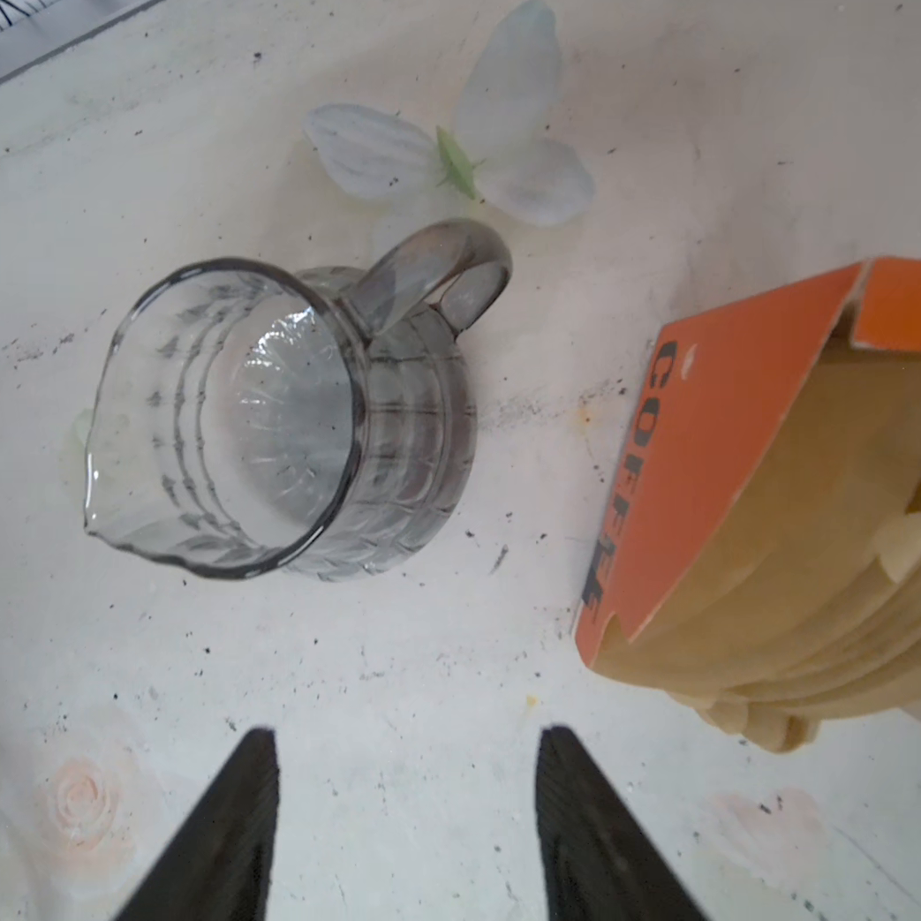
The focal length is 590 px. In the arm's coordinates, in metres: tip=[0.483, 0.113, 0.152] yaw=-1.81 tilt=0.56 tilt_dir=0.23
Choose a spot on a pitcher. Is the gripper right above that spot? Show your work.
Pitcher: pixel (284, 411)
Where the gripper would land: (498, 571)
Gap right in the image ≈ -0.089 m
Gap up in the image ≈ 0.058 m
Image right, in the arm's axes = (cos(yaw), sin(yaw)) = (cos(-1.81), sin(-1.81)) = (-0.237, -0.972)
Image up, in the arm's axes = (-sin(yaw), cos(yaw)) = (0.972, -0.237)
Move = gap right * image right + gap up * image up = -0.089 * (-0.237, -0.972) + 0.058 * (0.972, -0.237) = (0.077, 0.073) m
Target = tip + move = (0.483, 0.113) + (0.077, 0.073) = (0.560, 0.186) m
Length of the move = sqrt(0.077^2 + 0.073^2) = 0.106 m
Lined up (within 0.02 m)? 0.106 >= 0.02, so no
